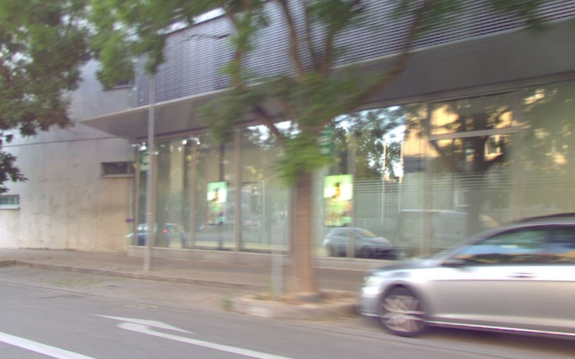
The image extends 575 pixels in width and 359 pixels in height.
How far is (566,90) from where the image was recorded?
10.9 meters

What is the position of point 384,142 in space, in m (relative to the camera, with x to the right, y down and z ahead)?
(2.79, -1.04, 16.44)

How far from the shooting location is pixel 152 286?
12003 mm

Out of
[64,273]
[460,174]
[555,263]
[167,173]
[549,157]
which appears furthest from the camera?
[167,173]

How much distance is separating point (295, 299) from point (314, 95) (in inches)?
121

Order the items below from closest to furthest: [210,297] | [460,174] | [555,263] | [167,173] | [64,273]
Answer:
1. [555,263]
2. [210,297]
3. [460,174]
4. [64,273]
5. [167,173]

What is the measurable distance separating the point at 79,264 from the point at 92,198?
14.6ft

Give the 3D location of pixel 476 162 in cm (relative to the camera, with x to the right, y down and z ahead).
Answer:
(473, -40, 1438)

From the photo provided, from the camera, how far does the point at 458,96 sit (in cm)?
1178

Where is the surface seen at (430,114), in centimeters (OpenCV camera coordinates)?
(325, -143, 1307)

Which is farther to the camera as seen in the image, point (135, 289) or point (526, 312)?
point (135, 289)

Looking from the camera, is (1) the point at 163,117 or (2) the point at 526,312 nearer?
(2) the point at 526,312

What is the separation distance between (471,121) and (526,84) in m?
2.25

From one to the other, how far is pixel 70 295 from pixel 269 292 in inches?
170

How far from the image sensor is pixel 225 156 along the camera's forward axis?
17449mm

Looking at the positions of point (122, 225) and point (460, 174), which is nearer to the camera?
point (460, 174)

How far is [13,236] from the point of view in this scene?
2166 cm

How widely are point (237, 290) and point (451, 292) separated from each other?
5.60 meters

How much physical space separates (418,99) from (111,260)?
1045cm

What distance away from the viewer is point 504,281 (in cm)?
619

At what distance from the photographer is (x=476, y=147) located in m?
14.4

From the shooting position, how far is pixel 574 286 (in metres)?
5.80

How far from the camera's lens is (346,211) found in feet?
43.5
